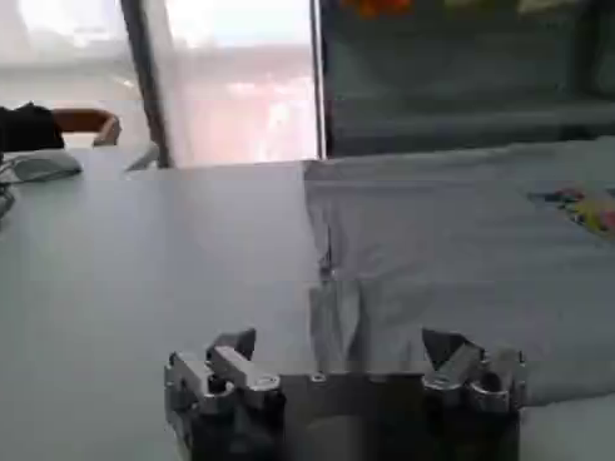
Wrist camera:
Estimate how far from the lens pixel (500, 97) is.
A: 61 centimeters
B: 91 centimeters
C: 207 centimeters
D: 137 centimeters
D: 137 centimeters
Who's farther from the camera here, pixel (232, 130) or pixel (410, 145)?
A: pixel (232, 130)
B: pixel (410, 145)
A: pixel (232, 130)
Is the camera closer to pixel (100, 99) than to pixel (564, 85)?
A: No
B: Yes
A: No
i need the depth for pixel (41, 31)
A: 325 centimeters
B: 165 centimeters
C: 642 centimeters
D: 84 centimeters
B: 165 centimeters
